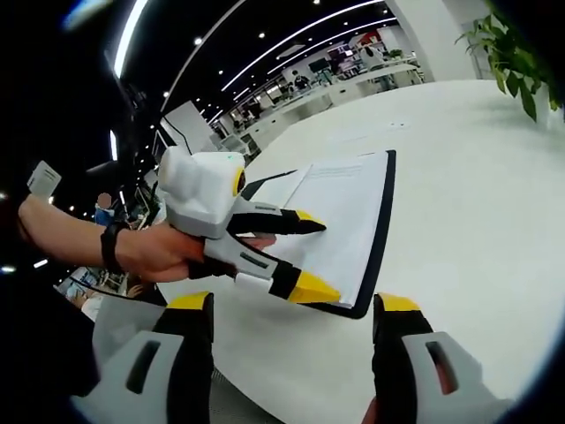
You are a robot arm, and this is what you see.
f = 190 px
> Does the spot at pixel column 297, row 246 lie farther from the camera than the spot at pixel column 327, row 131? Write 1 for yes and 0 for no.
0
> Depth estimate for the folder @ column 352, row 212, please. Round it.
26 centimetres
> I want to know how far the spot at pixel column 292, row 248 is from the camera. Round it.
27 centimetres
> Distance from camera to the spot at pixel column 173, row 208: does it exceed 19 centimetres? Write 1 for yes and 0 for no.
0
> distance camera the spot at pixel column 325, row 84
Round it.
463 centimetres
> Please report the distance between the lens and the spot at pixel column 178, row 79. Round it.
252 centimetres
> Camera distance of the spot at pixel column 182, row 243? Round it.
16 centimetres
